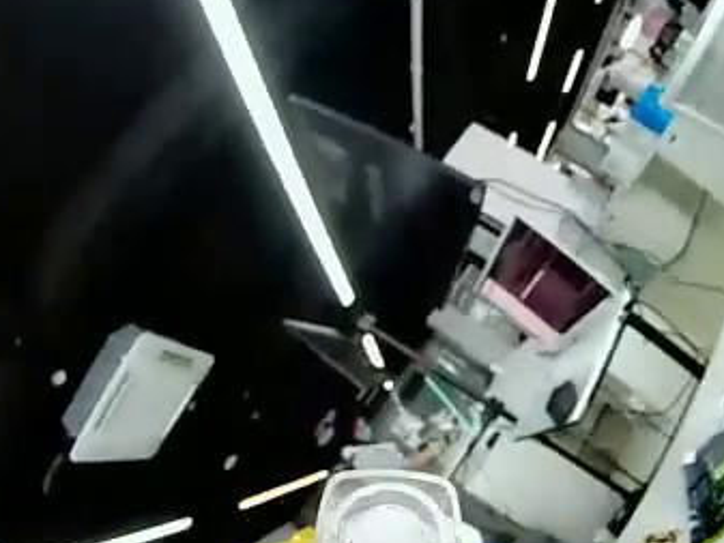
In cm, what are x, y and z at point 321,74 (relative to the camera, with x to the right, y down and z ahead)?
(-26.8, -129.0, 275.3)

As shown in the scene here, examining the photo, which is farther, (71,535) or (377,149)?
(71,535)

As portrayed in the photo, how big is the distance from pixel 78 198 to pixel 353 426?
4875mm

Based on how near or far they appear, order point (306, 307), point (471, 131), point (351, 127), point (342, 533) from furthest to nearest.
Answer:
point (471, 131) → point (306, 307) → point (351, 127) → point (342, 533)

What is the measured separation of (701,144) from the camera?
213.2cm

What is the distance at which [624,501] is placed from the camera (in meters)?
1.47

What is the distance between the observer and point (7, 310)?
5.611 feet

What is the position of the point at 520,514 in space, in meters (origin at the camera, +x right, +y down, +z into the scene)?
(0.636, 0.952, 1.546)

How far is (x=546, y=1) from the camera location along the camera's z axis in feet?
14.38

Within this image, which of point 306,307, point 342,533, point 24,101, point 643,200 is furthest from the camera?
point 306,307

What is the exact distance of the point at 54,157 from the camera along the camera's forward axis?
5.390 ft

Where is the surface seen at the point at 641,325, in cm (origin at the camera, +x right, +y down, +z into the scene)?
(57.9, 9.4, 81.6)

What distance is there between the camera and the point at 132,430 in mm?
2354

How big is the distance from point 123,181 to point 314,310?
254.0 cm

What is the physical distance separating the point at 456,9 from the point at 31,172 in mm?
3374

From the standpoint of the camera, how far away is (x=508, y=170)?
15.595 feet

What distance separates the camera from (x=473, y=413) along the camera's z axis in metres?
1.46

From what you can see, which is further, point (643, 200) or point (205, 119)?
point (643, 200)

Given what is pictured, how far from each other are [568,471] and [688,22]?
507.2 centimetres

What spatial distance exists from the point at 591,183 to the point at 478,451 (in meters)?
2.98

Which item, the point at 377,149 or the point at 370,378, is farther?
the point at 370,378

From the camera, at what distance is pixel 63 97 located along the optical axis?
1.53 meters

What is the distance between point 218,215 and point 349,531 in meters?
2.79
